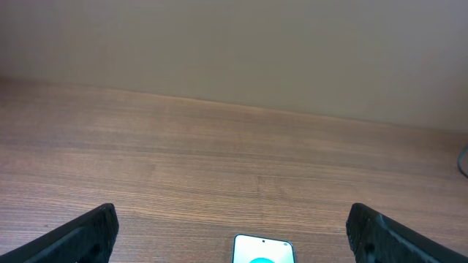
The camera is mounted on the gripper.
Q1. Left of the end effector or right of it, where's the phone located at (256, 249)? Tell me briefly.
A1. Relative to my fingers, the phone located at (256, 249) is on my right.

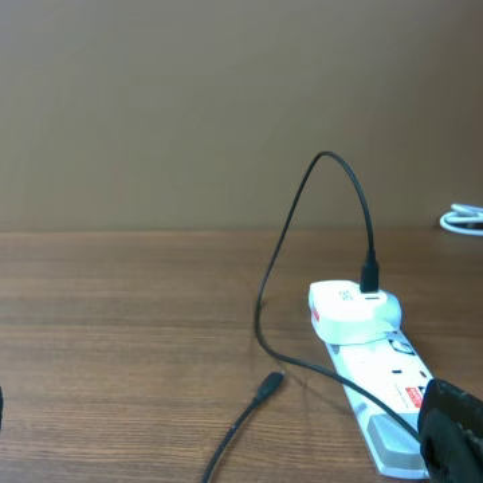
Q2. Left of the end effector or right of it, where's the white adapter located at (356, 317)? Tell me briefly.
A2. Relative to my fingers, the white adapter located at (356, 317) is on my right.

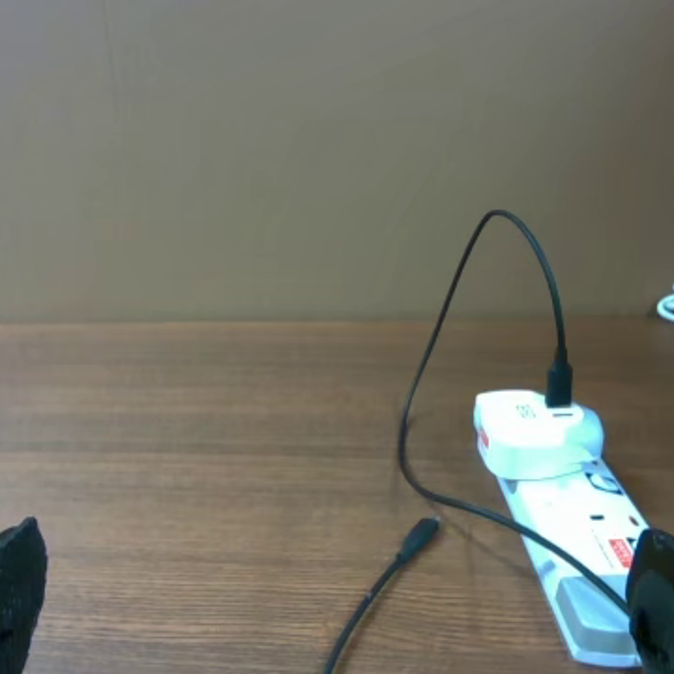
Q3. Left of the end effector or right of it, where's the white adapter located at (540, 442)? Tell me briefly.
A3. Relative to my fingers, the white adapter located at (540, 442) is on my right.

